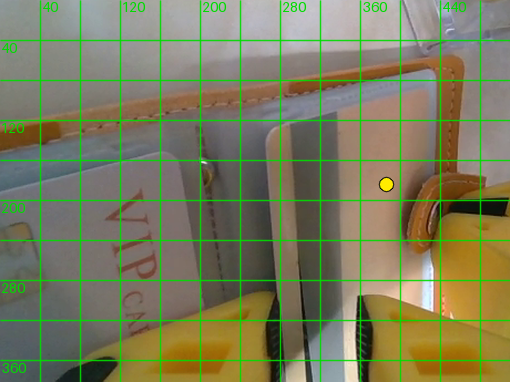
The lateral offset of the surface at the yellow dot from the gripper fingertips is 16 mm right.
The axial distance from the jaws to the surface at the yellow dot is 23 mm.
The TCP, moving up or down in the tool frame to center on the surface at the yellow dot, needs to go 19 mm up.
